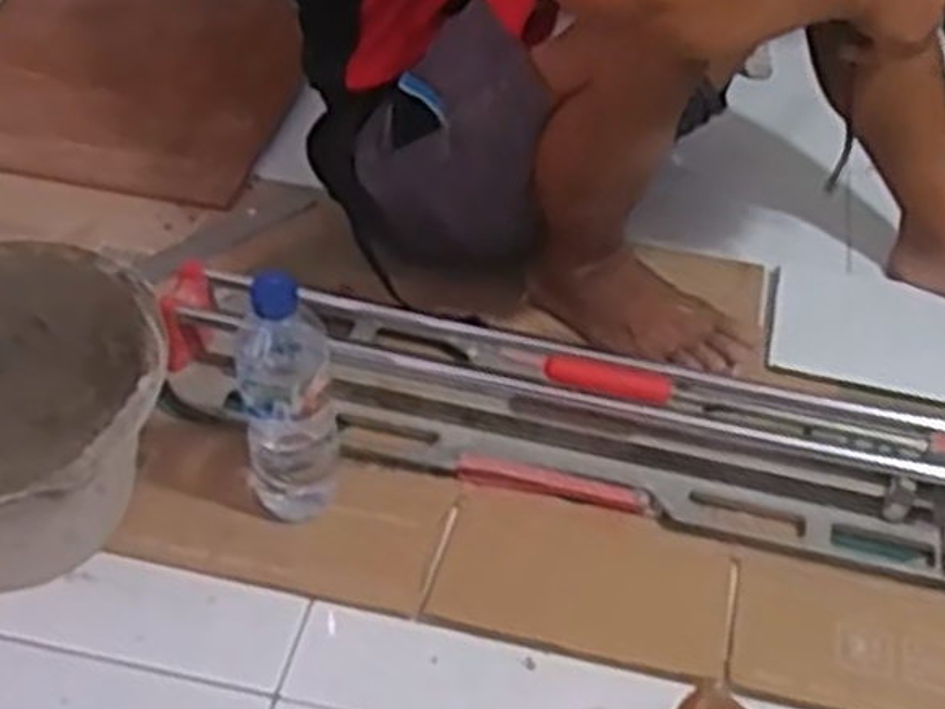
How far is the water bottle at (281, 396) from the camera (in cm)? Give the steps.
Opposite edges: (269, 270), (301, 522)
Actual size ≈ 19.0 cm
Size in the image = √((301 − 269)² + (522 − 270)²) = 254 px
Focal length ≈ 1210 px
Depth = focal length × actual size ÷ size in the image = 1210 × 19.0 ÷ 254 = 90.5 cm
